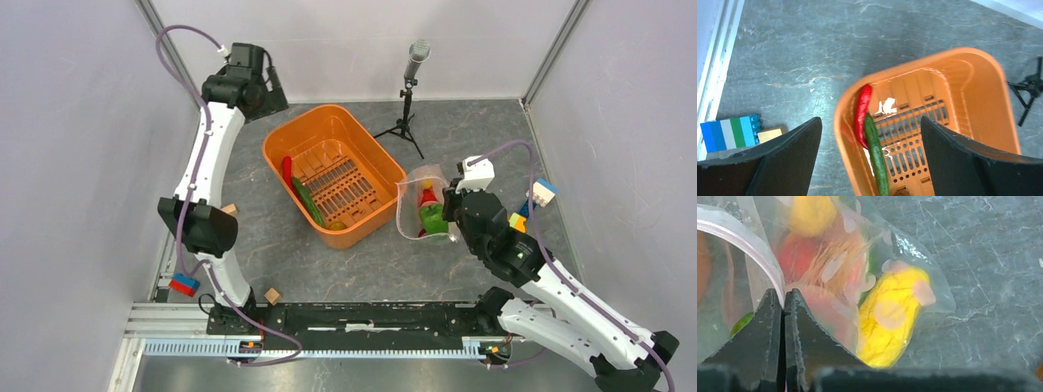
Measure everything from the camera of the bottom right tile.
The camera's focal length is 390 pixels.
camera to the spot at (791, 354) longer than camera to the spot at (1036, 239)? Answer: No.
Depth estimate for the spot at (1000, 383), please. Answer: Its depth is about 0.04 m.
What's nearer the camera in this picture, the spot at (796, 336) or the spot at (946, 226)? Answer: Pretty sure it's the spot at (796, 336).
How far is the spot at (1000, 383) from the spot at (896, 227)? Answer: Roughly 0.39 m in a straight line.
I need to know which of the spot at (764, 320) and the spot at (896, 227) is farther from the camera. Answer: Looks like the spot at (896, 227).
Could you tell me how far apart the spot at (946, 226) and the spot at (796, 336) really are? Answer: roughly 0.36 m
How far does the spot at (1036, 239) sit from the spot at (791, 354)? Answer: Around 0.41 m.
